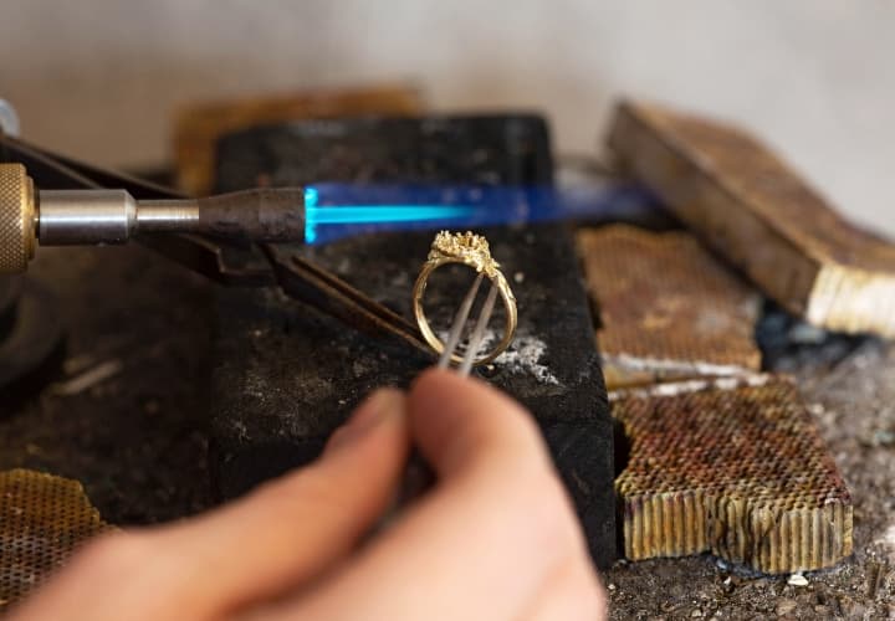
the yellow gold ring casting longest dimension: 25 mm
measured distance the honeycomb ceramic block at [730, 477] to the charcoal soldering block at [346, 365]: 77 mm
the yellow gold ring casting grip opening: 17 mm
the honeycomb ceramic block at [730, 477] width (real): 50 mm
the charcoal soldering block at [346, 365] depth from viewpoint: 330 mm
